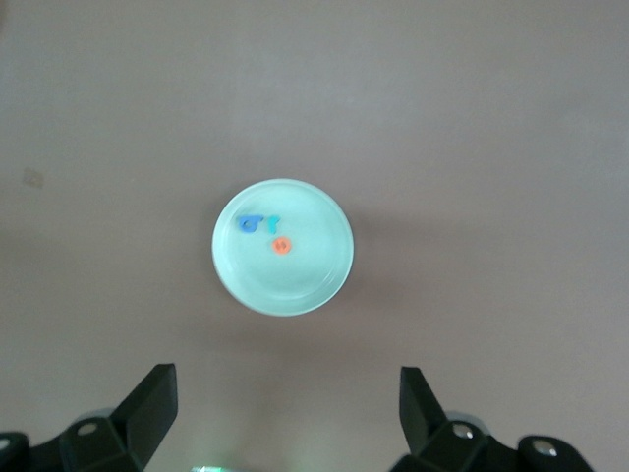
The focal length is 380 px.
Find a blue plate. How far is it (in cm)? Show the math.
Pixel: (282, 241)
Endpoints: (212, 247), (353, 247)
Apparent span = 353 - 212 = 141 px
Real span ≈ 19.9 cm
Depth = focal length * real span / apparent span = 380 * 19.9 / 141 = 53.6 cm
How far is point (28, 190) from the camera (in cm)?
55.1
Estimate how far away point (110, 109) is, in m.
0.523
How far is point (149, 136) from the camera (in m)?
0.530
